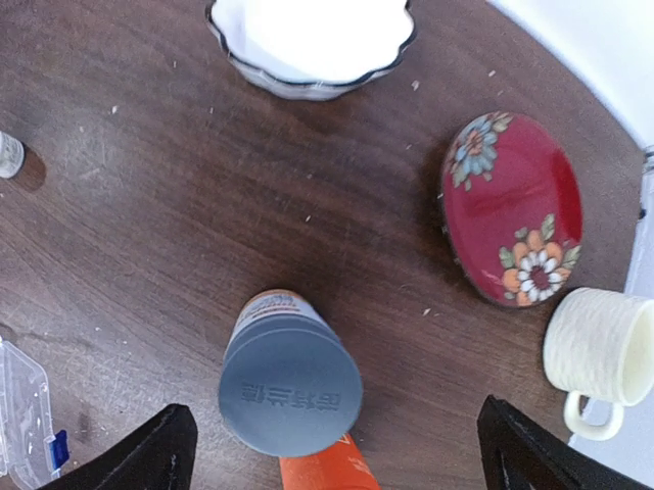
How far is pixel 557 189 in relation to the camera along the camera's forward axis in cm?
26.2

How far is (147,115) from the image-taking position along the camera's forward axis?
8.05 inches

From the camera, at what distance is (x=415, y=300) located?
0.783 ft

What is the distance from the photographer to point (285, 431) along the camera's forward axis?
11.0 cm

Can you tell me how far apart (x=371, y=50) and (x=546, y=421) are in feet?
1.184

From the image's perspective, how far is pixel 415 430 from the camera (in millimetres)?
235

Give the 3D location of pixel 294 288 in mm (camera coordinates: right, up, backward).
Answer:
(-24, -30, -221)

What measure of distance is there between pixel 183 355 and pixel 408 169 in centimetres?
20.1

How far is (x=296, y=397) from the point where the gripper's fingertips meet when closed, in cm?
2.4

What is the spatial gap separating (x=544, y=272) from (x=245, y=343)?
253 millimetres

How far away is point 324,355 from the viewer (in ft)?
0.374

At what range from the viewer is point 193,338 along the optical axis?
0.675 feet

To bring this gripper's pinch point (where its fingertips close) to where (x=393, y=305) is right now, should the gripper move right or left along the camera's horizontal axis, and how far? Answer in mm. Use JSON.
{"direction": "right", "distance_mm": 41}

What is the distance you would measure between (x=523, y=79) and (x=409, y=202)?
18.8 centimetres

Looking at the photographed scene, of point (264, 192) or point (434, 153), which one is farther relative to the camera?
point (434, 153)

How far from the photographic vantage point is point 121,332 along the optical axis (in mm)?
195

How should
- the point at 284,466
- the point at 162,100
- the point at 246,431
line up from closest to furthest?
the point at 246,431
the point at 284,466
the point at 162,100

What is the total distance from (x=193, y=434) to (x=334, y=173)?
0.180 meters

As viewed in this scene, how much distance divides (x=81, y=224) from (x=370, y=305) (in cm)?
20.7

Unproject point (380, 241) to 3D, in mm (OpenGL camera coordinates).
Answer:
(33, 1, -235)

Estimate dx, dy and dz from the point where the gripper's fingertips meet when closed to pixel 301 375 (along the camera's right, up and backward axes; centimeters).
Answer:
(-1.2, 0.9, -2.0)

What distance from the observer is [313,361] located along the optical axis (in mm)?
113

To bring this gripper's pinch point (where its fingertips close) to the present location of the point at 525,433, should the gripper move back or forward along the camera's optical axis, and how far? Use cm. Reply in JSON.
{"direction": "back", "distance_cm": 2.3}

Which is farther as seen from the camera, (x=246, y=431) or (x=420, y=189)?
(x=420, y=189)

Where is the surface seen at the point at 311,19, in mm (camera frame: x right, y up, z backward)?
(-15, 163, -219)

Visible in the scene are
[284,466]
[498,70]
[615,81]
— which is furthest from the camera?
[615,81]

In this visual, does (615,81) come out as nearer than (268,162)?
No
